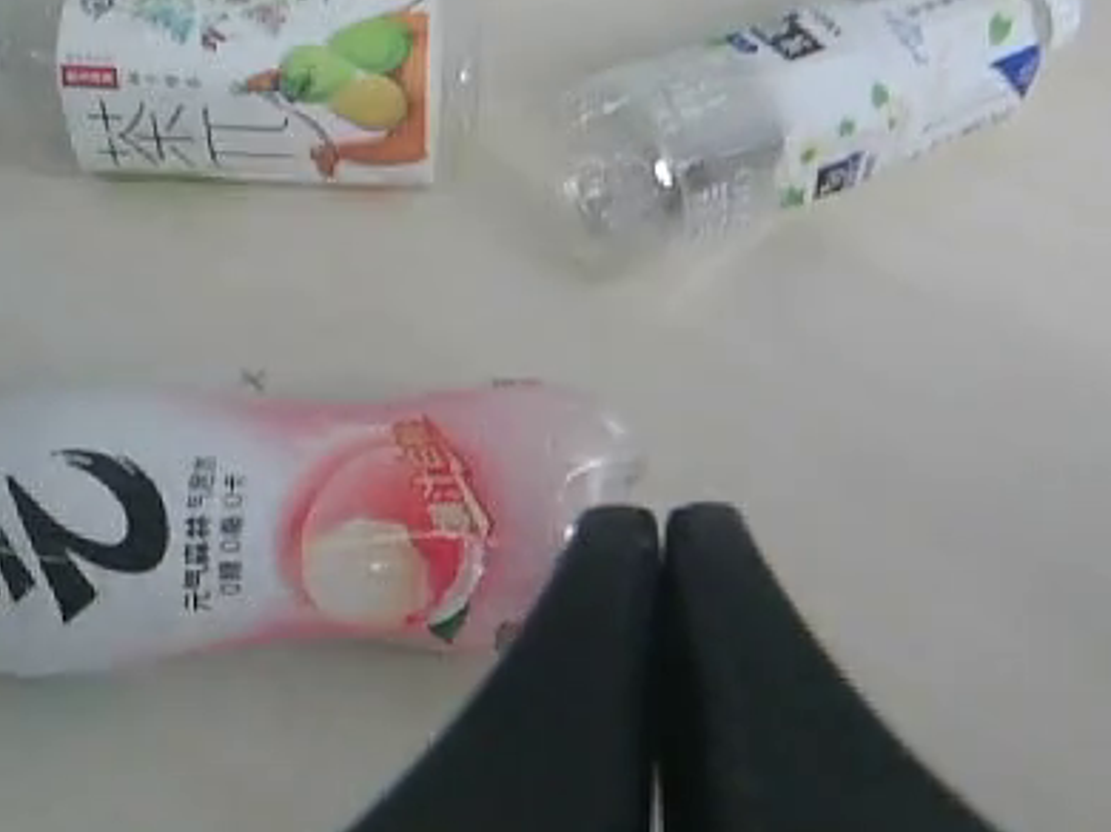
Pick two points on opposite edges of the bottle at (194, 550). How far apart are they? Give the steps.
True span ≈ 5.9 cm
Edge pixels: (186, 397), (200, 648)
Span in pixels = √((200 - 186)² + (648 - 397)²) = 251 px
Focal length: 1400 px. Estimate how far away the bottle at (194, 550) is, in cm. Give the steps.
Distance = focal length · true span / span in pixels = 1400 · 5.9 / 251 = 32.9 cm
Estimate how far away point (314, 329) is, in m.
0.440
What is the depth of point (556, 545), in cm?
33.5
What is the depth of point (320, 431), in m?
0.343
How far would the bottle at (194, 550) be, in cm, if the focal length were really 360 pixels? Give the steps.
Distance = focal length · true span / span in pixels = 360 · 5.9 / 251 = 8.5 cm
